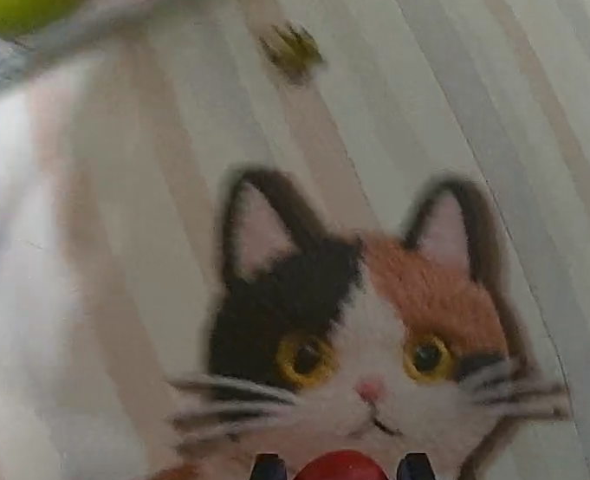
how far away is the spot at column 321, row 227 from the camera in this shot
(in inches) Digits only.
7.0
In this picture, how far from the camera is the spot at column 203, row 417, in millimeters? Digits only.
162
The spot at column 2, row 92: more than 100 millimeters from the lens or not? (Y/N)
Y
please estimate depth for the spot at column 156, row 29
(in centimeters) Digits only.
18.8
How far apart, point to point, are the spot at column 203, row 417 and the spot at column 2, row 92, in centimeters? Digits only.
14.2
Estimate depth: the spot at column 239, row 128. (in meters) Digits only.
0.183
